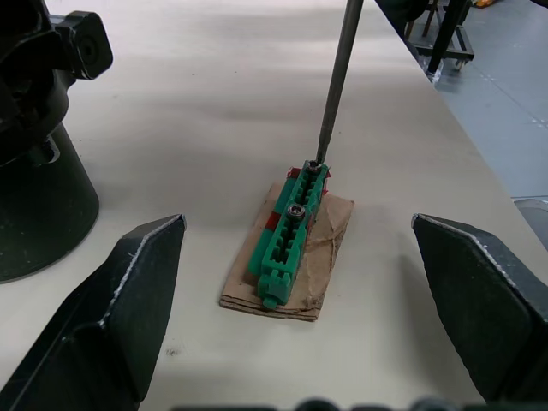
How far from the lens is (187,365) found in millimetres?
82

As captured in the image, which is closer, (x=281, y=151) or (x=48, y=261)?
(x=48, y=261)

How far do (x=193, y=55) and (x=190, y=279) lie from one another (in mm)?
157

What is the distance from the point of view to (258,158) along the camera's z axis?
0.453 feet

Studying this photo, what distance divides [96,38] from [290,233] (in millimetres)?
69

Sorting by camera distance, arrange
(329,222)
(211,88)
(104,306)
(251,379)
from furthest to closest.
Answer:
(211,88) → (329,222) → (251,379) → (104,306)

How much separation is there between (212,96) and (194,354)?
0.127 metres

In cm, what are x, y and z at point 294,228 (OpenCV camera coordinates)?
(0.6, 0.8, 9.8)

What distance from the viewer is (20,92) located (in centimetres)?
7.2

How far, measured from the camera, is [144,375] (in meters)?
0.068

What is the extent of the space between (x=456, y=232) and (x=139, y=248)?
0.073 m

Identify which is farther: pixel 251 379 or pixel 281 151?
pixel 281 151

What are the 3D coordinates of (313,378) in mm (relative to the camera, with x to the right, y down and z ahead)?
(10, 42, 80)

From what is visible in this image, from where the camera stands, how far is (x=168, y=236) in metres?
0.083

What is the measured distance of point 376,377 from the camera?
0.081 meters

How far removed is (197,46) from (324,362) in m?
0.200

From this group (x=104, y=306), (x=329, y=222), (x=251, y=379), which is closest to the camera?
(x=104, y=306)

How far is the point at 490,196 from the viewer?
0.124 metres

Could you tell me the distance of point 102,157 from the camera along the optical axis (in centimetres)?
13.6

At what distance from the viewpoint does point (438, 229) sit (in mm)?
89

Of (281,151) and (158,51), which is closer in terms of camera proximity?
(281,151)

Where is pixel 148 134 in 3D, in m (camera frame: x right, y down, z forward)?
(-0.055, -0.030, 0.148)

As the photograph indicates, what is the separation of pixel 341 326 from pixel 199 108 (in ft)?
0.395
